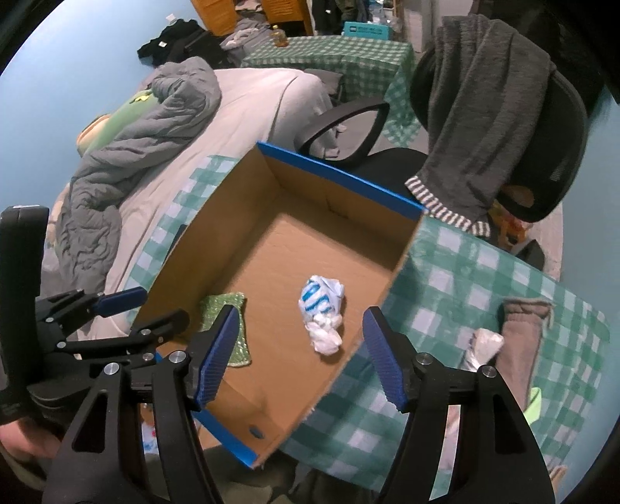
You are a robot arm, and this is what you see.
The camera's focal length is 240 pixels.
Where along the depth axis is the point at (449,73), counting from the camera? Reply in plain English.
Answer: From where the picture was taken, the point at (449,73) is about 32.9 cm away.
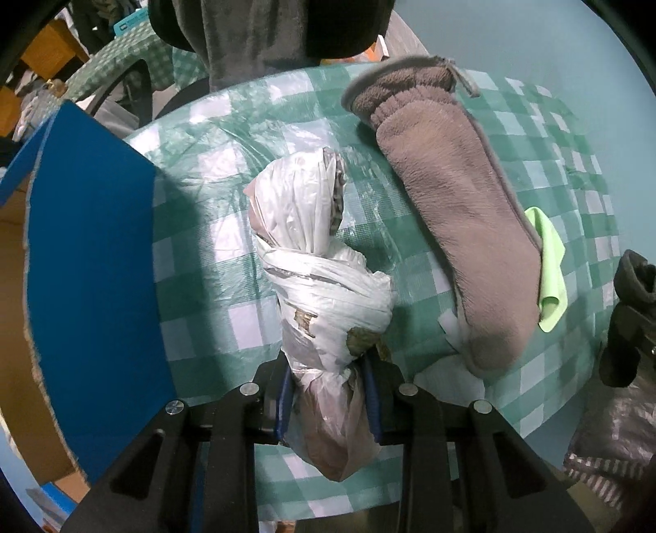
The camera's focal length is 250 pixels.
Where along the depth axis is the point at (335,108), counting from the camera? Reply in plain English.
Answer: From where the picture was taken, the point at (335,108) is about 16.1 cm away.
